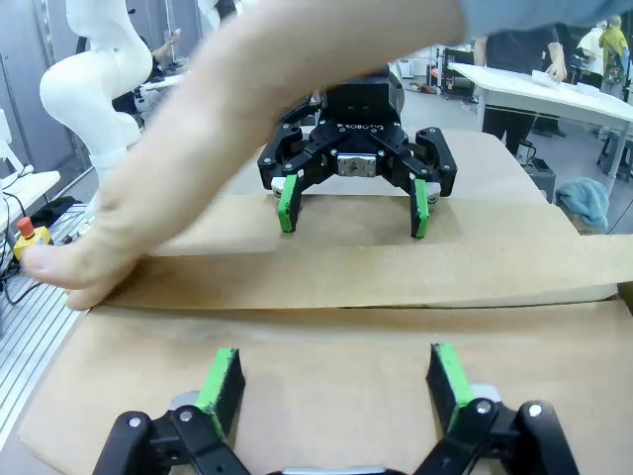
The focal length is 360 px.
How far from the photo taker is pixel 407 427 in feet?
0.39

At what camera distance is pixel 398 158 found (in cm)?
23.5

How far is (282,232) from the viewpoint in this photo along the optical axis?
0.26 metres

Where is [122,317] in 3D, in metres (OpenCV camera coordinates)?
(-0.116, 0.042, 0.200)

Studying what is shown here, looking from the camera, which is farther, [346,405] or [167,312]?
[167,312]

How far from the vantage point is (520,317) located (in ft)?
0.59

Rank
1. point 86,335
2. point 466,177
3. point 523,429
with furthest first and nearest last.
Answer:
1. point 466,177
2. point 86,335
3. point 523,429

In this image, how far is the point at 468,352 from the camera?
0.480ft

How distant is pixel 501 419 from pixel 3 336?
2.601 feet

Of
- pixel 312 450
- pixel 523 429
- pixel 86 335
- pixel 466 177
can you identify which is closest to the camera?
pixel 523 429

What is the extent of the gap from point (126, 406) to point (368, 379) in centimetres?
10.8

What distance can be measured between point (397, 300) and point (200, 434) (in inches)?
4.92

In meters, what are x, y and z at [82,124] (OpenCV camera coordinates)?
(-0.433, -0.236, 0.564)

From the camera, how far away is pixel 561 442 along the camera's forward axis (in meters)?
0.07

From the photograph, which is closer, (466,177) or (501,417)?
(501,417)

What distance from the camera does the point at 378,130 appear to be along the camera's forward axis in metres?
0.25

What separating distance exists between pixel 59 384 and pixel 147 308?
7.5cm

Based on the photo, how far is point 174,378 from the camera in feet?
0.49

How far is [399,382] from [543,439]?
0.07 m

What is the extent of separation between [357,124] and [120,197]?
0.18 metres

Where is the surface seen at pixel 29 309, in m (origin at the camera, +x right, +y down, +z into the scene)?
(-0.581, 0.126, 0.579)

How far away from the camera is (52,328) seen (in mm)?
542

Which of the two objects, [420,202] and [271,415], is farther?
[420,202]
